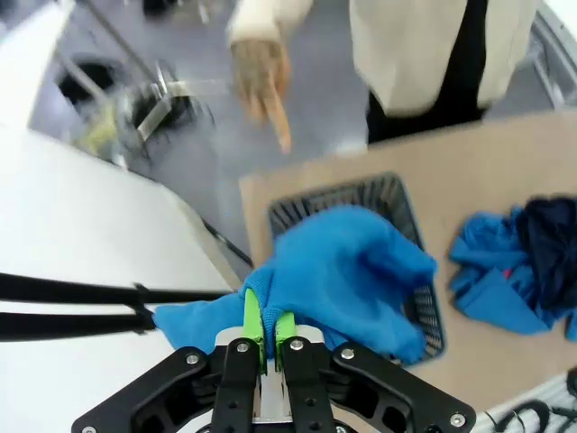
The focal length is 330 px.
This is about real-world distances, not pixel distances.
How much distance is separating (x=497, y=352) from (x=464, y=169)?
0.373 meters

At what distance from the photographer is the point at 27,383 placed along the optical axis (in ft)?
1.075

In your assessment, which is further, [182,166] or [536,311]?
[182,166]

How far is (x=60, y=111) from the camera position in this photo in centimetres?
202.3

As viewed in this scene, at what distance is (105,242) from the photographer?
33.02 inches

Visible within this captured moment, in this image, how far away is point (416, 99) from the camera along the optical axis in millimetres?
689

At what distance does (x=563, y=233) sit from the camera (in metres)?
0.394

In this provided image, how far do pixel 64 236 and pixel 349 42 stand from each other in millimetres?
1737

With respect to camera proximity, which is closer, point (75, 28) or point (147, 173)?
point (147, 173)

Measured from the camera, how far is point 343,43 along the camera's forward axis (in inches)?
67.10

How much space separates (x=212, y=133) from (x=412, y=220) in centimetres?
144.8

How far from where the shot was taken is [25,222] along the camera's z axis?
1.895 feet

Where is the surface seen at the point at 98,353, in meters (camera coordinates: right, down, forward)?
(-0.369, 0.262, 0.525)

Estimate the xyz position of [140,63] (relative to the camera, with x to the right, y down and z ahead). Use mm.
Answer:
(-726, -760, 1369)

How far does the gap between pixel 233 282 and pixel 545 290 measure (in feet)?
4.169

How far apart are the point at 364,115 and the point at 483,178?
1.092 metres

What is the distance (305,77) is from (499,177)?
1.356 meters

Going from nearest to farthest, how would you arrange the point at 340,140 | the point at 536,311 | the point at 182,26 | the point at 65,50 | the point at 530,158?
the point at 536,311 → the point at 530,158 → the point at 340,140 → the point at 182,26 → the point at 65,50

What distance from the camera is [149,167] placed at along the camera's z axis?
173.4cm

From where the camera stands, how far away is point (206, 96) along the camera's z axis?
1.776 metres

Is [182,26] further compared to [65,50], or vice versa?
[65,50]

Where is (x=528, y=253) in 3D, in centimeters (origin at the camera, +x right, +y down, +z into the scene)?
(39.0, 5.7, 42.8)

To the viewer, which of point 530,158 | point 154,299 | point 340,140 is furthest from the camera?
point 340,140
